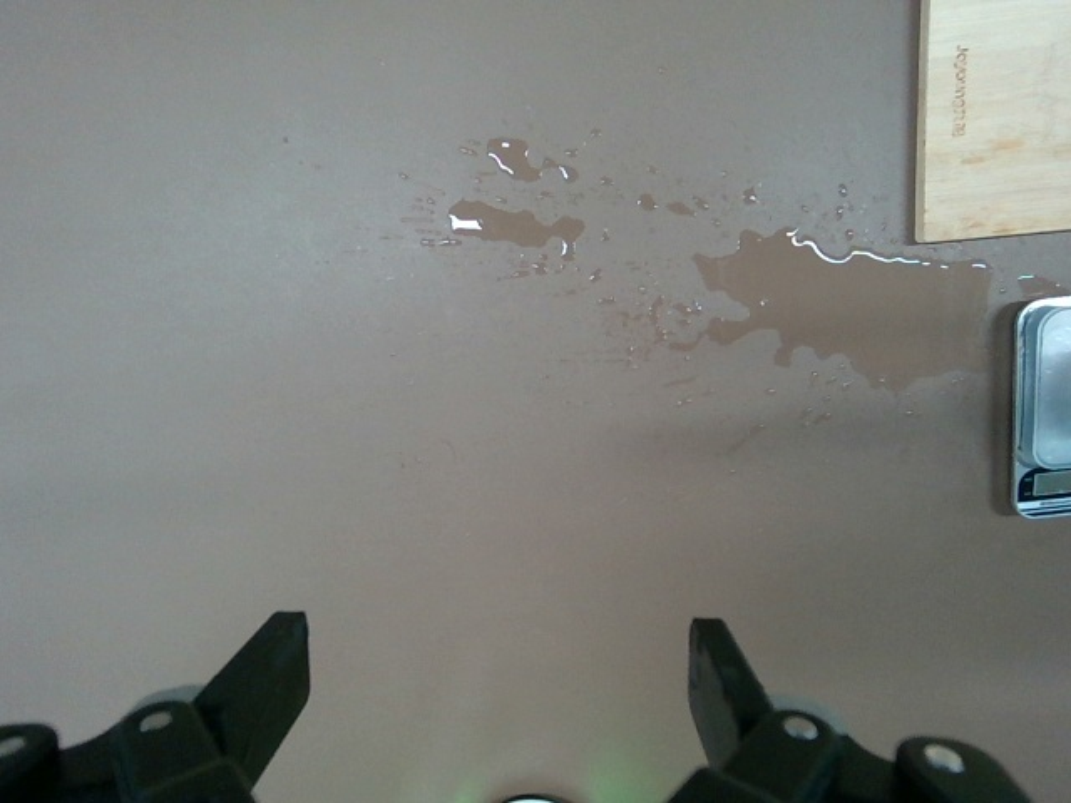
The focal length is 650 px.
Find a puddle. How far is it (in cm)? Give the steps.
Location: (901, 317)
Edges: (706, 286), (981, 334)
Span in pixels = √((981 - 706)² + (334 - 286)²) = 279 px
Real span ≈ 25.6 cm
Distance from the camera = focal length · real span / span in pixels = 650 · 25.6 / 279 = 59.6 cm
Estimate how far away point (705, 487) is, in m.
0.623
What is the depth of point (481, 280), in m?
0.587
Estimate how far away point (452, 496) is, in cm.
63.1
